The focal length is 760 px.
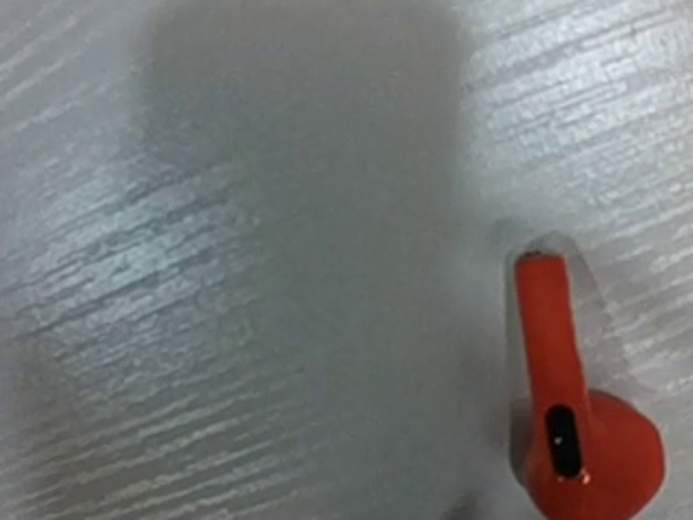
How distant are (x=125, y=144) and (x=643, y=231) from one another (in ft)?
0.200

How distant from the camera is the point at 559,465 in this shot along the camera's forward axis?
0.077 m

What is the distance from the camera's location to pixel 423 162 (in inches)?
3.25

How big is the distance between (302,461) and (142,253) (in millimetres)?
32

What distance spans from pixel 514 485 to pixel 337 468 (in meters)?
0.022

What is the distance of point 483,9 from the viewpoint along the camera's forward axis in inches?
3.08

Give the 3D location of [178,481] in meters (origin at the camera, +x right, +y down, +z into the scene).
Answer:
(-0.022, 0.029, 0.095)

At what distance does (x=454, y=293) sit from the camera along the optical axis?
85 millimetres

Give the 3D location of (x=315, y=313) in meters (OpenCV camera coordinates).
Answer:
(-0.004, 0.006, 0.088)

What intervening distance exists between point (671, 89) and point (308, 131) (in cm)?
4.1

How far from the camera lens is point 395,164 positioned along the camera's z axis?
83mm

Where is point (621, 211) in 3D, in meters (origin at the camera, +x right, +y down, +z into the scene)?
(0.031, -0.006, 0.081)

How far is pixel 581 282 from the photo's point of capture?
83mm

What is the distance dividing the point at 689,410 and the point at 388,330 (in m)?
0.038

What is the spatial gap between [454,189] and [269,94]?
23 millimetres

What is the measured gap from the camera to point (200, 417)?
0.093 m

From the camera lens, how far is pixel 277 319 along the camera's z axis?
3.49 inches

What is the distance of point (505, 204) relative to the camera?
0.270ft
